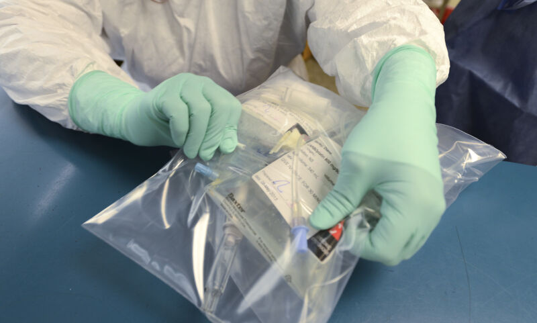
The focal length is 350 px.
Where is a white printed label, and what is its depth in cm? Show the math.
Location: (307, 178)
Edges: (271, 201), (339, 147)
Span in the image = √((339 - 271)² + (201 - 147)²) = 87 px
True span ≈ 9.7 cm
Depth = focal length · true span / span in the image = 350 · 9.7 / 87 = 39.0 cm
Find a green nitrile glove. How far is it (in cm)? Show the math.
Location: (392, 160)
Edges: (378, 260), (410, 47)
Span in the image = √((410 - 378)² + (260 - 47)²) = 215 px
True span ≈ 21.6 cm
Depth = focal length · true span / span in the image = 350 · 21.6 / 215 = 35.2 cm
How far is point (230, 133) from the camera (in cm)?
45.8
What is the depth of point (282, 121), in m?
0.45
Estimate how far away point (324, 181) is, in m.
0.39
